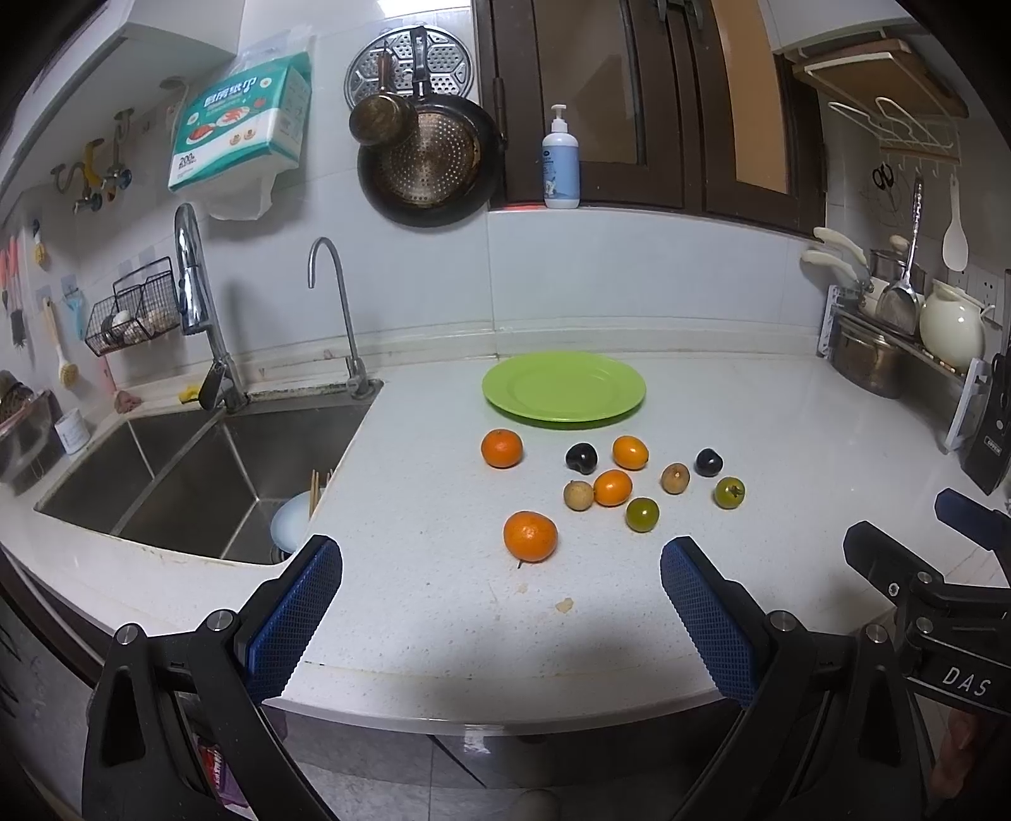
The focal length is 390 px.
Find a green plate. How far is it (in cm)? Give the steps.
Position in the image: (553, 386)
Opposite edges: (482, 387), (645, 387)
Apparent size = 645 − 482 = 163 px
Actual size ≈ 21.7 cm
Distance from the camera = focal length × actual size ÷ apparent size = 390 × 21.7 ÷ 163 = 51.9 cm
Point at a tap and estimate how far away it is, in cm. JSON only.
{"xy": [222, 383], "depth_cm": 55.3}
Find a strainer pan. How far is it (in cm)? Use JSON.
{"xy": [429, 180], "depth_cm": 47.8}
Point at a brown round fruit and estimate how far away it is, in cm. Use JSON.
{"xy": [675, 477], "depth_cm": 32.4}
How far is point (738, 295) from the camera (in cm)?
60.4
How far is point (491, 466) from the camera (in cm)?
39.0
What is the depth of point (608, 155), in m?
0.556
